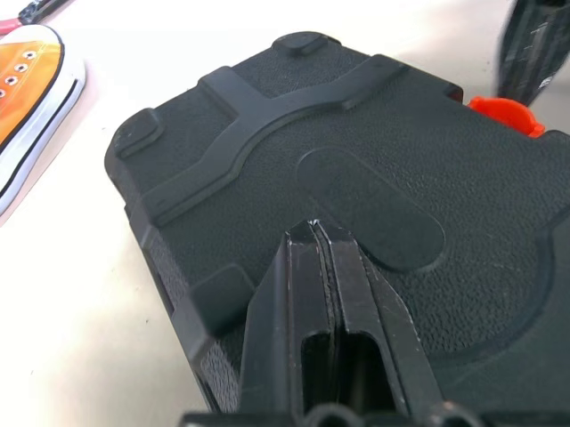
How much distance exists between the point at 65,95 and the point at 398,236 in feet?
0.799

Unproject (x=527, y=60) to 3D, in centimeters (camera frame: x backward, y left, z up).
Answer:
(-15.6, -10.9, 6.9)

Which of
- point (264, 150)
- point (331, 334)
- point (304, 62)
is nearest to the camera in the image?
point (331, 334)

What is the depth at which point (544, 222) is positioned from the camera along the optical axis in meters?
0.099

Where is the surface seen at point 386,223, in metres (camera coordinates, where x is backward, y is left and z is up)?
(-0.105, -0.030, -0.003)

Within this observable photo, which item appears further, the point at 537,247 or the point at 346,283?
the point at 537,247

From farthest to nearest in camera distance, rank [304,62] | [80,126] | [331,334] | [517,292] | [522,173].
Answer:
[80,126] → [304,62] → [522,173] → [517,292] → [331,334]

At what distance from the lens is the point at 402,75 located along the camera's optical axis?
14.6cm

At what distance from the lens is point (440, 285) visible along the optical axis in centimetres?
9.2

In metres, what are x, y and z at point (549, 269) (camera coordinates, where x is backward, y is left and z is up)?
(-0.091, -0.069, -0.015)

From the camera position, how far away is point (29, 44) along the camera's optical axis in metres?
0.257

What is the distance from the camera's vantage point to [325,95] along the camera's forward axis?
144 mm

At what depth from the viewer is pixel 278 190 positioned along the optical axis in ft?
0.391

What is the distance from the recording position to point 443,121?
0.418 ft

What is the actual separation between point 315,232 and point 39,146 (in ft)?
0.682

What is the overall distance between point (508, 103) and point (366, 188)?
0.082m

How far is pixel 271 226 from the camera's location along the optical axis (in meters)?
0.112

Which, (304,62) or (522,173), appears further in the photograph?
(304,62)

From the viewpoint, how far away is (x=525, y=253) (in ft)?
0.309

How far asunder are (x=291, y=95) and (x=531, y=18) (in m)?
0.106

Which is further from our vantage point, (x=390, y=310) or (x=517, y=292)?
(x=517, y=292)

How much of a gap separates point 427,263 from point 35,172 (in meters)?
0.215

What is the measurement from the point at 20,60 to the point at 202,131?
195 mm
